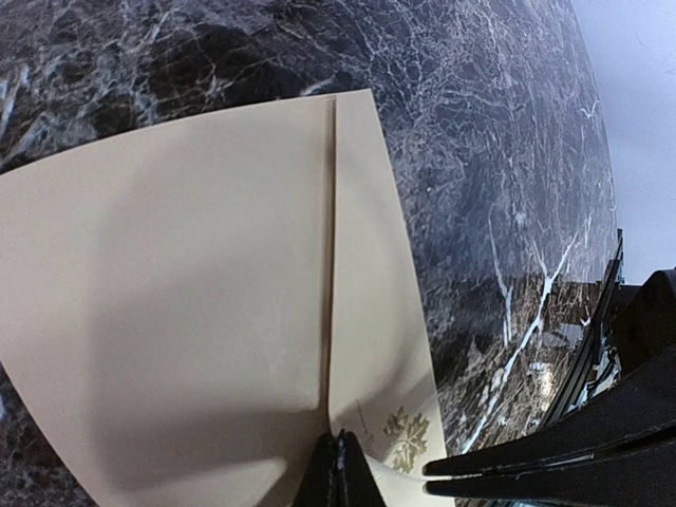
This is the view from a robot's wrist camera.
the envelope located at (209, 300) lateral displacement: Left by 0.028 m
up-down alignment to the envelope located at (209, 300), tool frame: Up by 0.048 m
camera depth of the envelope located at (209, 300): 0.074 m
